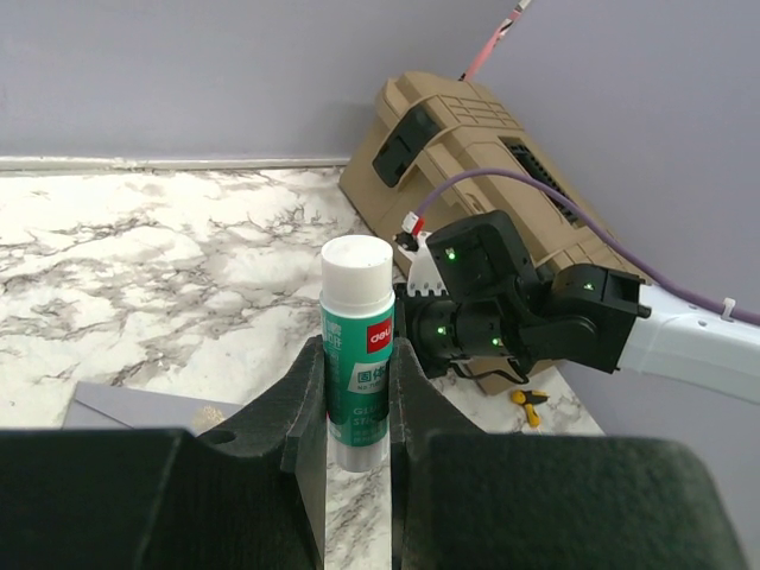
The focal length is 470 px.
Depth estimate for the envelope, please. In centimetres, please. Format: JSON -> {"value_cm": 38.4}
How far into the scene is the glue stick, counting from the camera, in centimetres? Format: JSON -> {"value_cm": 11.3}
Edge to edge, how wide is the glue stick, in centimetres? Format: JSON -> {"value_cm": 1.7}
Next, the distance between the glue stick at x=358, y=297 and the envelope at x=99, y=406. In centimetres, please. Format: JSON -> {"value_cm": 36.8}
